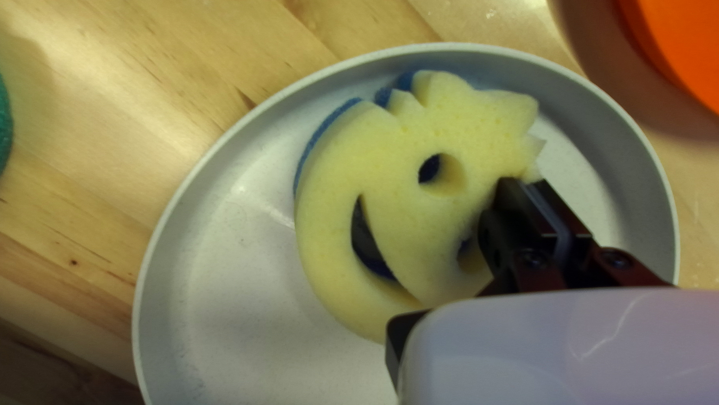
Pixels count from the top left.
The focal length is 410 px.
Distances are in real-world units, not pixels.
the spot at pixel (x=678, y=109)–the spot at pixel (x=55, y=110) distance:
27.5 centimetres
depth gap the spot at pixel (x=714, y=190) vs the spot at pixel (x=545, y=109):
4.2 centimetres
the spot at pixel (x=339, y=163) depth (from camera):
14.8 centimetres
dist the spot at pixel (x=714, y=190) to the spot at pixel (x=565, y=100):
11.9 centimetres
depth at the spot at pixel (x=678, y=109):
20.3 centimetres
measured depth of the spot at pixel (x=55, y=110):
15.7 centimetres
